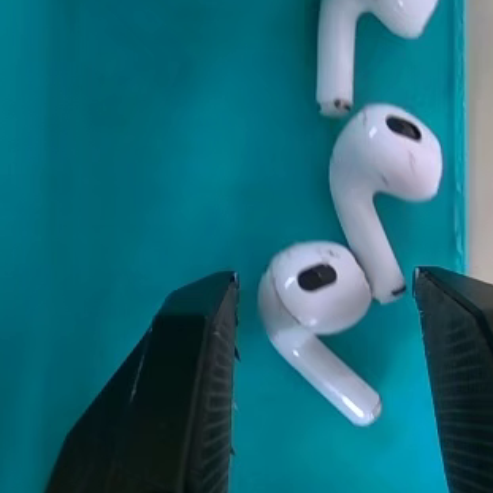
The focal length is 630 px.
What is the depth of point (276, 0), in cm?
12.5
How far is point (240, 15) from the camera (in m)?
0.125
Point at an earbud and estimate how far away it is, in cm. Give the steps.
Pixel: (313, 287)
Endpoints: (309, 244), (323, 395)
Apparent span = √((323 − 309)² + (395 − 244)²) = 152 px
Real span ≈ 2.8 cm
Distance = focal length × real span ÷ apparent span = 630 × 2.8 ÷ 152 = 11.6 cm
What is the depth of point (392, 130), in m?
0.112
